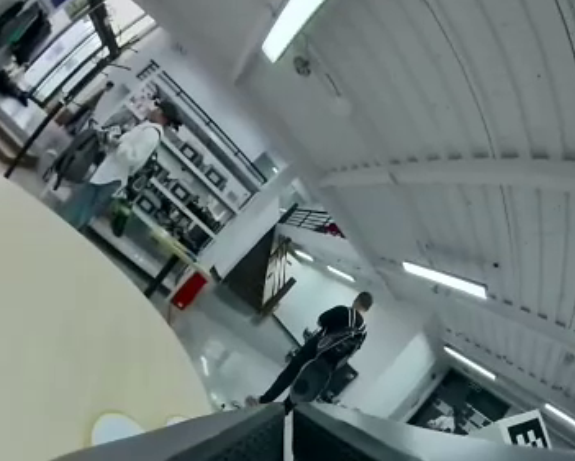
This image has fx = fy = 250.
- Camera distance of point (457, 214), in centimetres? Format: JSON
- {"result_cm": 247.5}
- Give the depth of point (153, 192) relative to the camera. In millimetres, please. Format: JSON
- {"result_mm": 2980}
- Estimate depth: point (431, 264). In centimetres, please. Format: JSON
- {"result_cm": 363.6}
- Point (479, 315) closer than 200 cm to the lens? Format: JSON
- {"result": false}
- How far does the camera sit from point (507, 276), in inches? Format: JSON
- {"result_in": 92.0}
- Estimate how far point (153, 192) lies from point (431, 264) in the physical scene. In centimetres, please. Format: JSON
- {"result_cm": 417.6}
